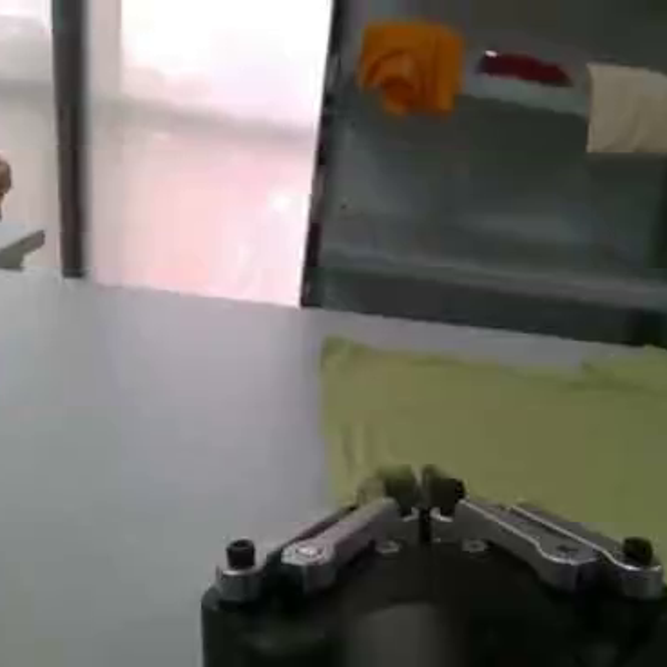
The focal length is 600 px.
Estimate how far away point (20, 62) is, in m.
1.573
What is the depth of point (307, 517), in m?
0.340
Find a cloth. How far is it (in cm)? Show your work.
Pixel: (412, 51)
Edge pixels: (359, 67), (461, 67)
Size in the image = 461 - 359 = 102 px
Physical size ~ 18.5 cm
Distance from the camera = focal length * physical size / size in the image = 600 * 18.5 / 102 = 108.8 cm
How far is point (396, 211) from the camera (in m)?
1.534
